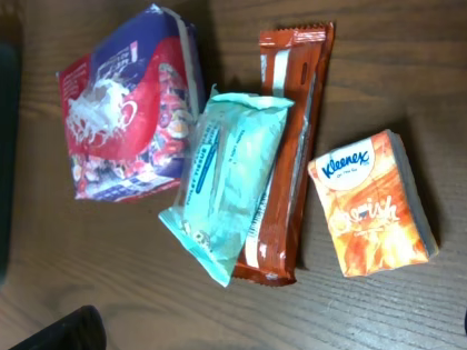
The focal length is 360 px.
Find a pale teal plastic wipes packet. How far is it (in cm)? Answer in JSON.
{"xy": [237, 135], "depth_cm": 22.3}
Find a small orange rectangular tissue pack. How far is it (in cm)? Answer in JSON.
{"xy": [378, 223], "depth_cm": 19.5}
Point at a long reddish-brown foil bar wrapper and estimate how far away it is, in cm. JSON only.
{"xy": [296, 49], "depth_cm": 23.7}
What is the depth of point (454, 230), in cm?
20.4
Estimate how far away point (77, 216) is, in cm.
39.1
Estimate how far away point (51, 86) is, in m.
0.415
